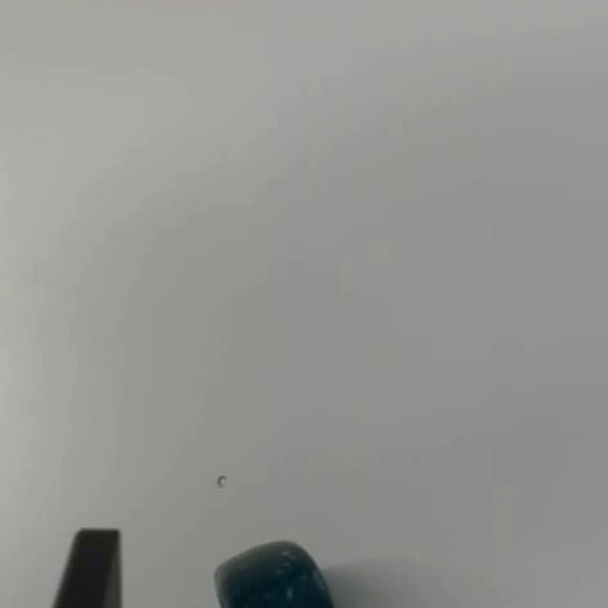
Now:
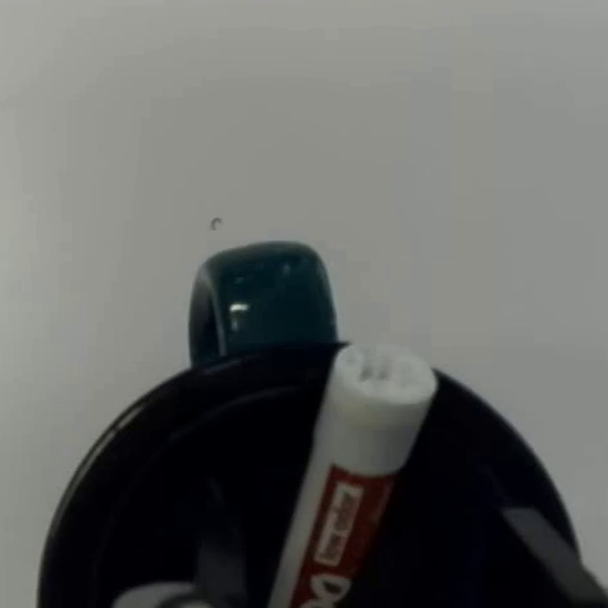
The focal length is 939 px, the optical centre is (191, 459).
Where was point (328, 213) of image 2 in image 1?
[317, 446]
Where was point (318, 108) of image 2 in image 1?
[287, 353]
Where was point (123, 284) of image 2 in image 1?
[150, 556]
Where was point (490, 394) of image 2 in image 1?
[504, 579]
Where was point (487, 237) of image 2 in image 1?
[467, 433]
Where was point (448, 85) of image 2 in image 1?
[400, 302]
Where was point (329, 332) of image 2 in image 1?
out of view
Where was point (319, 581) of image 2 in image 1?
out of view
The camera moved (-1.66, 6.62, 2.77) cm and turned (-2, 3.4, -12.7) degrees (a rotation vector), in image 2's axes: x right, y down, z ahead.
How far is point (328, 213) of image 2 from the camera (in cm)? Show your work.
Match in image 1: (317, 446)
Lens distortion: small
Corrected for the turn = (317, 446) rotated by (2, -3.4, 12.7) degrees = (265, 435)
Disparity in y = 435 - 213 = 222 px
Pixels from centre = 435 - 459 = -24 px
Depth = (focal length * move down - pixels from centre * move ahead) / disparity = (939 * 6.62 - (-24) * 2.77) / 222 = (6216.18 - (-66.48)) / 222 = 6282.66 / 222 = 28.3 cm
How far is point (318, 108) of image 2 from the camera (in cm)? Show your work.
Match in image 1: (287, 353)
Lens distortion: small
Corrected for the turn = (287, 353) rotated by (2, -3.4, 12.7) degrees = (256, 338)
Disparity in y = 338 - 108 = 230 px
Pixels from centre = 338 - 459 = -121 px
Depth = (focal length * move down - pixels from centre * move ahead) / disparity = (939 * 6.62 - (-121) * 2.77) / 230 = (6216.18 - (-335.17)) / 230 = 6551.35 / 230 = 28.5 cm
